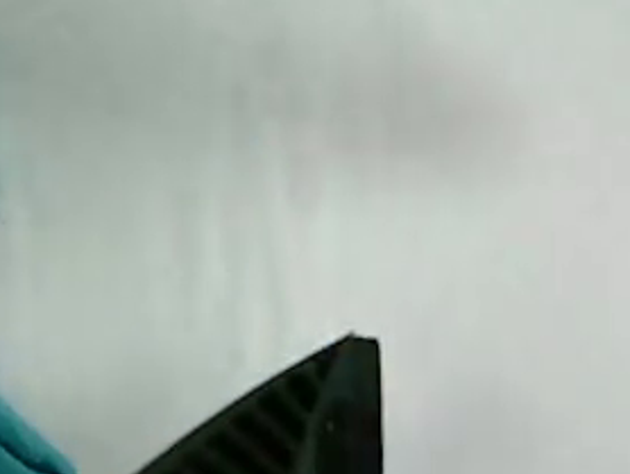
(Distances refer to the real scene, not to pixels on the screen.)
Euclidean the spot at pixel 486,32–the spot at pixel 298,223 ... 0.047 meters
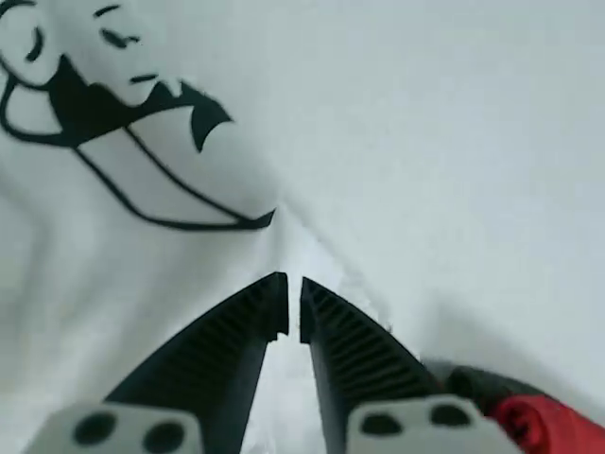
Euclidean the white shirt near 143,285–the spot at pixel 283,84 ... 0.105 meters
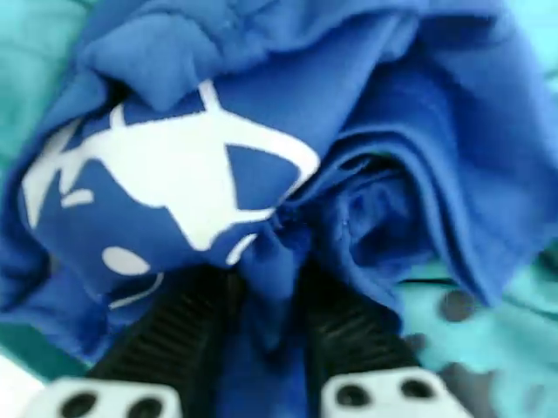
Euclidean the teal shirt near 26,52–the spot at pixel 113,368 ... 0.107 meters
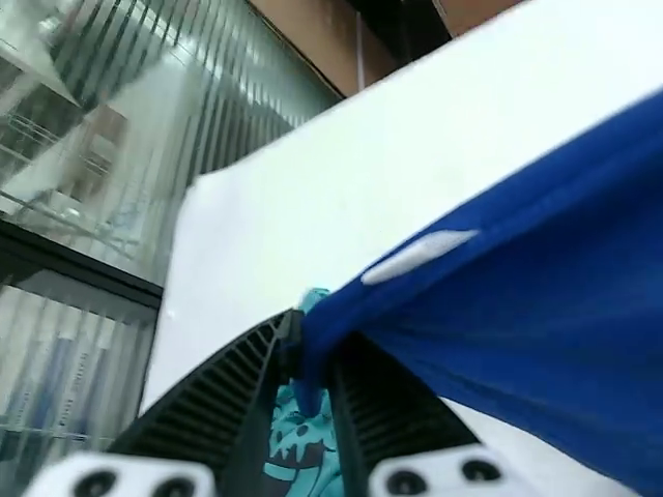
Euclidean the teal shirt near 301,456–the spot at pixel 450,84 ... 0.385 meters
